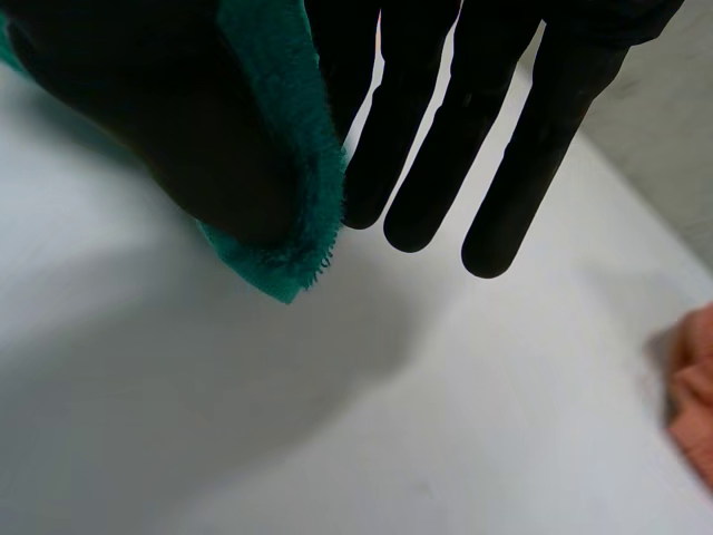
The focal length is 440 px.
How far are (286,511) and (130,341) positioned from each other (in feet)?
0.210

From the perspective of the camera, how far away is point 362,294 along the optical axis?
18.4 cm

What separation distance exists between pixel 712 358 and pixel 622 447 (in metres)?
0.081

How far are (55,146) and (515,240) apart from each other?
5.94 inches

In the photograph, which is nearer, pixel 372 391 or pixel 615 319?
pixel 372 391

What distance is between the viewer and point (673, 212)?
0.552m

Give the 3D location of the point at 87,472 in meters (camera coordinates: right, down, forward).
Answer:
(-0.062, 0.049, 0.102)

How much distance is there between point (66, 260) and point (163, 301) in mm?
29

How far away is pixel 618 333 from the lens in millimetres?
294

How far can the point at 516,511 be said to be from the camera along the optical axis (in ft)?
0.531

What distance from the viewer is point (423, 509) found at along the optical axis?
142 millimetres

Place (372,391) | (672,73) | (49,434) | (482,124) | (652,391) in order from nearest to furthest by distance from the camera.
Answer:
(49,434) < (482,124) < (372,391) < (652,391) < (672,73)

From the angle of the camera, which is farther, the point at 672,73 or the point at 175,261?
the point at 672,73

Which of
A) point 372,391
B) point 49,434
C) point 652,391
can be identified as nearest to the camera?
point 49,434

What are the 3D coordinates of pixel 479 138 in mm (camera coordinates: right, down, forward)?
(39, -38, 133)

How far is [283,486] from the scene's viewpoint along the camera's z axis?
12.3 centimetres

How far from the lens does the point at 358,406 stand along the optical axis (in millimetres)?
152

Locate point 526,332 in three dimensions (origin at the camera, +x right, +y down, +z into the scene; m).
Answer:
(0.093, 0.037, 0.234)

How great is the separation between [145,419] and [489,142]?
0.339 m

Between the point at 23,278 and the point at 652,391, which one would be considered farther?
the point at 652,391

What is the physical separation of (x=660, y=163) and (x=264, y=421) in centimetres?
61.2

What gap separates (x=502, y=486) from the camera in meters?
0.165

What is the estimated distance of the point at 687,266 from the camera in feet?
1.685
